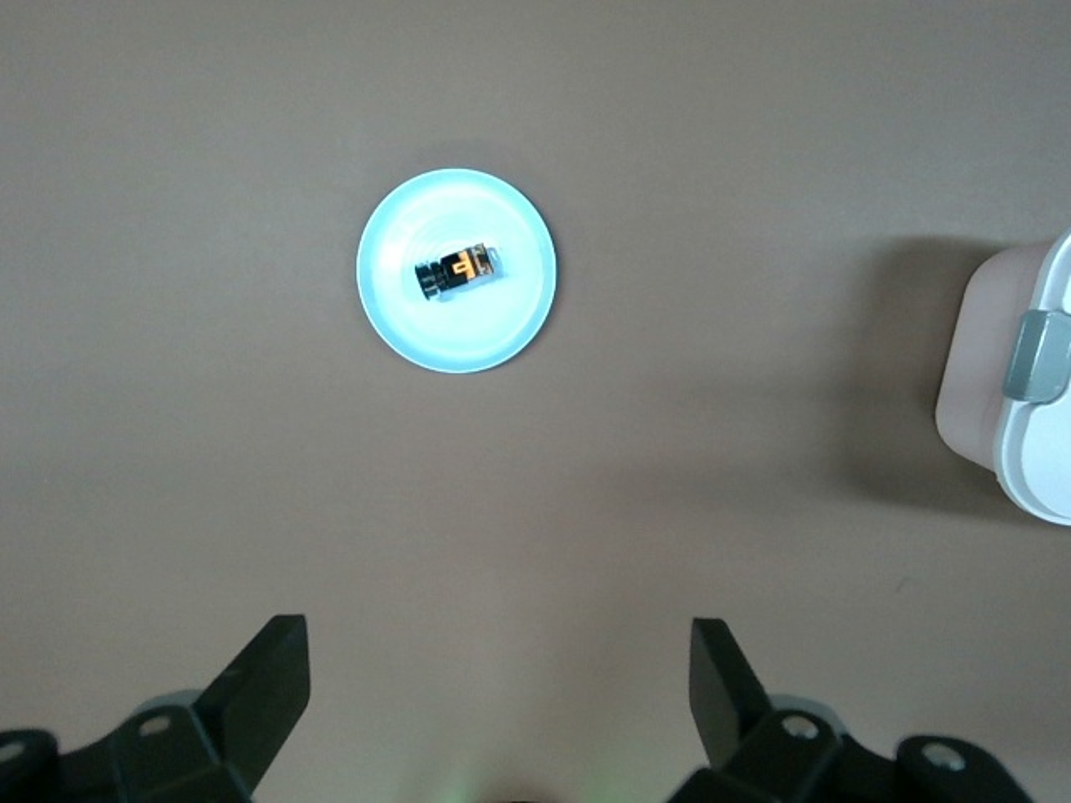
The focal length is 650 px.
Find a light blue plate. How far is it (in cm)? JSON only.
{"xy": [501, 333], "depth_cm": 61.5}
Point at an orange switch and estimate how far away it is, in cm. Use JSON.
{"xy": [459, 270], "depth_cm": 57.5}
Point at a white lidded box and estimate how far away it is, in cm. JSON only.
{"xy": [1004, 387], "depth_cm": 47.2}
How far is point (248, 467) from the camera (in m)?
0.66
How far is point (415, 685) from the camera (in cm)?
68.6
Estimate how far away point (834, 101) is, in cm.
57.6
